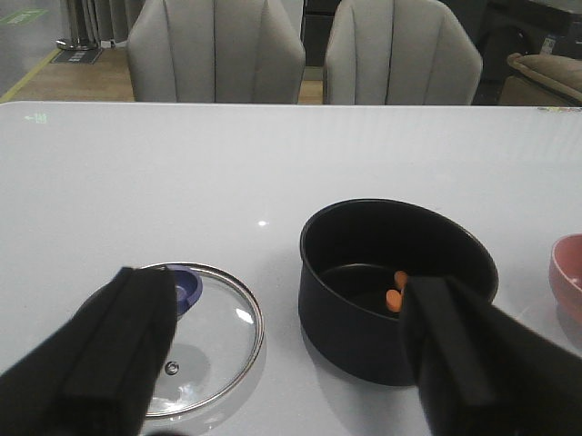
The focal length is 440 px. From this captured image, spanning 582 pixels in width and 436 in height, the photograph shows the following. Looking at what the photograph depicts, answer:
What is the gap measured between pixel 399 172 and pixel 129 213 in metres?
0.406

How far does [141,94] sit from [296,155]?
2.197 ft

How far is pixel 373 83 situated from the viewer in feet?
4.505

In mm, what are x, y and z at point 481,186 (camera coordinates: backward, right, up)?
(-686, 290, 17)

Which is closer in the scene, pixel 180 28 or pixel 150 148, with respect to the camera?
pixel 150 148

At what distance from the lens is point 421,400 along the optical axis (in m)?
0.096

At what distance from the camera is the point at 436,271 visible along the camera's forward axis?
0.452 metres

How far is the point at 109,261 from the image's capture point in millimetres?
485

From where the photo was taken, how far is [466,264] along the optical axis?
0.414 meters

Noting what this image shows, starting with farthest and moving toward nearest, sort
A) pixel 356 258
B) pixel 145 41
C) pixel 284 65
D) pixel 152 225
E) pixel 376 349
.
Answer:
pixel 284 65, pixel 145 41, pixel 152 225, pixel 356 258, pixel 376 349

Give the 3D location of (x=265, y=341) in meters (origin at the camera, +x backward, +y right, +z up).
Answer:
(-0.408, -0.024, -0.132)

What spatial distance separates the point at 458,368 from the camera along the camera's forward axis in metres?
0.082

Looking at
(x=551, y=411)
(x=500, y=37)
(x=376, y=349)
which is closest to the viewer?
(x=551, y=411)

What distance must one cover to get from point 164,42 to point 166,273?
4.039 ft

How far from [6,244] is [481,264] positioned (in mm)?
489

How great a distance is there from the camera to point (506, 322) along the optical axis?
8.4cm

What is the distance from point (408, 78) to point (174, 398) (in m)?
1.239

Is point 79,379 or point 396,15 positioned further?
point 396,15

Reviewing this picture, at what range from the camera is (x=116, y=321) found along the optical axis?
8.7cm

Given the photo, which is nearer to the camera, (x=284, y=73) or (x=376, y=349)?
(x=376, y=349)

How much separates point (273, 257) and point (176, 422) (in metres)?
0.206

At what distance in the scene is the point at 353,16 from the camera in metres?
1.292

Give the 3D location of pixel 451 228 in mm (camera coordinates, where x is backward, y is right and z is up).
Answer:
(-425, 152, -29)
